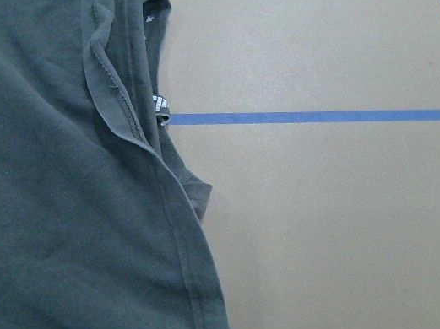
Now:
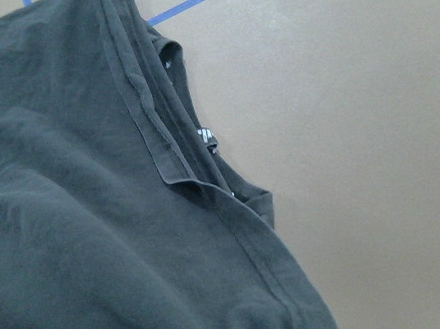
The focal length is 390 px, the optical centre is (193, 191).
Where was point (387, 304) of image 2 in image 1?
out of view
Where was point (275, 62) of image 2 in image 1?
[293, 247]
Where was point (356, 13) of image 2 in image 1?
[409, 230]
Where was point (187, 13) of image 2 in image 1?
[211, 129]
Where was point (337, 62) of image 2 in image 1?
[367, 284]
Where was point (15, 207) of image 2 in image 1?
out of view
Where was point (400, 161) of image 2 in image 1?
out of view
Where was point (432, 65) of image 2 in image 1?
out of view
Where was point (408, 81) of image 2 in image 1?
out of view
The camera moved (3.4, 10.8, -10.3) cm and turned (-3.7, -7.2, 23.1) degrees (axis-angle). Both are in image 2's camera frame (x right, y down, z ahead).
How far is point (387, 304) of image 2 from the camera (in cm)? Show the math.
Same point in image 1: out of view, so can't triangulate
Depth by eye ≈ 30.0 cm
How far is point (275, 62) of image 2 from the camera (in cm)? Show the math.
Same point in image 1: (293, 247)
Lens distortion: small
Corrected for the turn = (293, 247) rotated by (3.7, 7.2, -23.1) degrees = (355, 169)
Disparity in y = 169 − 62 = 107 px
Pixels from centre = 169 − 191 = -22 px
Depth = (focal length × move down − pixels from centre × move ahead) / disparity = (390 × 10.8 − (-22) × (-10.3)) / 107 = (4212 − 226.6) / 107 = 3985.4 / 107 = 37.2 cm
